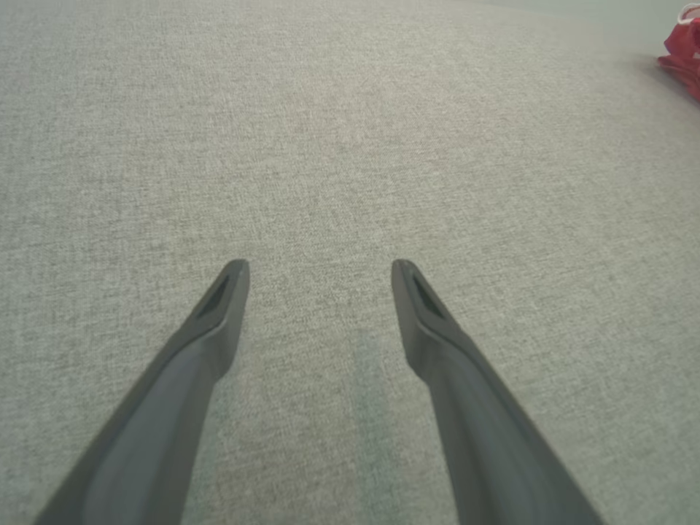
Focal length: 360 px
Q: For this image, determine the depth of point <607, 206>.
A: about 20.2cm
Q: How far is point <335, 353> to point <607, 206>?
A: about 17.3cm
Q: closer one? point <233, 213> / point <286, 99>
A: point <233, 213>
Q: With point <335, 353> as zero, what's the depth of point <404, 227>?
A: about 3.4cm
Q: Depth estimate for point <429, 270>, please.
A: about 15.2cm
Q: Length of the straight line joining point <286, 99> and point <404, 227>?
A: about 9.9cm
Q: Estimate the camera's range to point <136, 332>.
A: about 11.0cm
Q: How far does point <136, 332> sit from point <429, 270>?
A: about 11.2cm
